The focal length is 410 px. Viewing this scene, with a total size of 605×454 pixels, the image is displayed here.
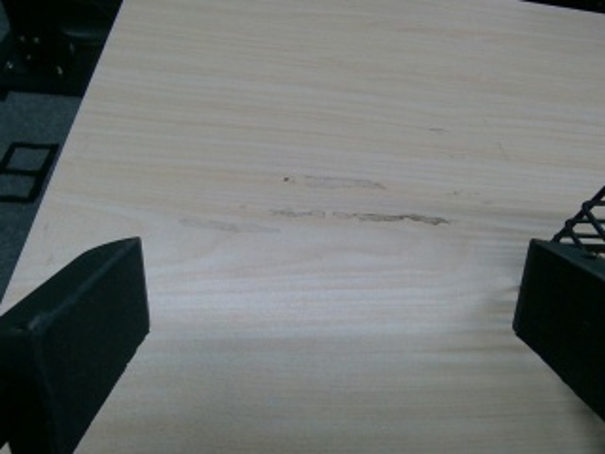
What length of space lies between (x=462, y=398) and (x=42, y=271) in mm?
187

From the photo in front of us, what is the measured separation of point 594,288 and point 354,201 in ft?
0.52

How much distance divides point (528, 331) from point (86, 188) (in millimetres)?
201

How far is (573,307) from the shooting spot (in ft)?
0.27

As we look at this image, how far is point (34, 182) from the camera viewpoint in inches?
41.94

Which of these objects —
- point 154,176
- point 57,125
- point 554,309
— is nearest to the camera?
point 554,309

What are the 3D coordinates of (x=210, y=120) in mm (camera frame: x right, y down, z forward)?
(-57, -66, 253)

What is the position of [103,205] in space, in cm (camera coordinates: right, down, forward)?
(-9.9, -1.1, 20.1)

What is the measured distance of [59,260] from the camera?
0.18 meters

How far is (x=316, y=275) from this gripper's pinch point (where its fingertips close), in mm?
84

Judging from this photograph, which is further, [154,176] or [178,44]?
[178,44]

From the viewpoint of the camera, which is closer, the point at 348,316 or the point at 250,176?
the point at 348,316

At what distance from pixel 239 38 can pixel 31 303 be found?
30.1 centimetres

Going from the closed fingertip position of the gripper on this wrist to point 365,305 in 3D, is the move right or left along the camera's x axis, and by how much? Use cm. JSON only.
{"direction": "right", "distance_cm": 2.2}

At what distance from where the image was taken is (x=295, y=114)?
0.27m

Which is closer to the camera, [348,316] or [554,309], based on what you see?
[554,309]

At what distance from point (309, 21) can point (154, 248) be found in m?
0.26

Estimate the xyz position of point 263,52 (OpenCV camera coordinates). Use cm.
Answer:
(-3.0, -13.4, 31.2)

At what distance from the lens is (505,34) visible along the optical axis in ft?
1.33

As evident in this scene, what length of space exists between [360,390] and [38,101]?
145.1 centimetres

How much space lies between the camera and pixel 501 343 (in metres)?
0.19

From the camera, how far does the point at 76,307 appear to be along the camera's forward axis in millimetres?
64

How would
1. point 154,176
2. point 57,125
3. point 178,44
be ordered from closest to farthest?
point 154,176
point 178,44
point 57,125

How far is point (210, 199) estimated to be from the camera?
0.21 meters

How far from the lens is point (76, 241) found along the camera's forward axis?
0.19 metres

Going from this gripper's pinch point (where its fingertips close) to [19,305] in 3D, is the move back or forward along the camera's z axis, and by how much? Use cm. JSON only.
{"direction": "back", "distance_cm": 5.2}

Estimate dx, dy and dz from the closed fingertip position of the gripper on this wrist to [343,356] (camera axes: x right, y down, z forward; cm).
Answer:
(1.0, 4.7, 6.0)
